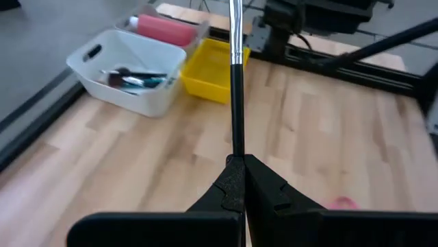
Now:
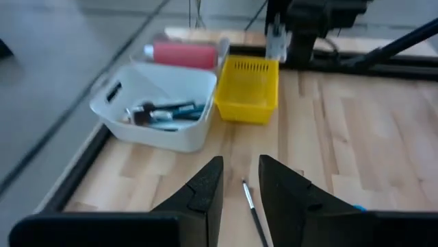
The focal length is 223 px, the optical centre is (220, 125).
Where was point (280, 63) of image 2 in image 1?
[254, 52]
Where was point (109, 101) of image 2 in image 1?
[86, 60]
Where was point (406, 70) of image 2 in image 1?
[368, 78]
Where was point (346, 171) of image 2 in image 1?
[284, 155]
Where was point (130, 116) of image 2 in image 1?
[105, 78]
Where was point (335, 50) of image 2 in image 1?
[309, 49]
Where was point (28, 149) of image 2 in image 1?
[21, 101]
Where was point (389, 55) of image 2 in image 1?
[353, 60]
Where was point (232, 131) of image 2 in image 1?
[194, 105]
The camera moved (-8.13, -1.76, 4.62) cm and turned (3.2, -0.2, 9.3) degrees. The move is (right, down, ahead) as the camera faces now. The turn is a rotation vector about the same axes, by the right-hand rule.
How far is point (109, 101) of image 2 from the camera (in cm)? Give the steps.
Same point in image 1: (86, 60)
Lens distortion: small
Corrected for the turn = (86, 60) rotated by (-3.2, 0.2, -9.3) degrees = (81, 95)
Disparity in x = 81 − 109 = -28 px
Pixels from centre = 81 − 220 = -139 px
Depth = (focal length × move right − pixels from centre × move ahead) ÷ disparity = (223 × (-8.13) − (-139) × 4.62) ÷ (-28) = (-1812.99 − (-642.18)) ÷ (-28) = -1170.81 ÷ (-28) = 41.8 cm
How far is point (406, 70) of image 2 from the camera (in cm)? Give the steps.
Same point in image 1: (368, 78)
Lens distortion: small
Corrected for the turn = (368, 78) rotated by (-3.2, 0.2, -9.3) degrees = (359, 68)
Disparity in x = 359 − 406 = -47 px
Pixels from centre = 359 − 220 = 139 px
Depth = (focal length × move right − pixels from centre × move ahead) ÷ disparity = (223 × (-8.13) − 139 × 4.62) ÷ (-47) = (-1812.99 − 642.18) ÷ (-47) = -2455.17 ÷ (-47) = 52.2 cm
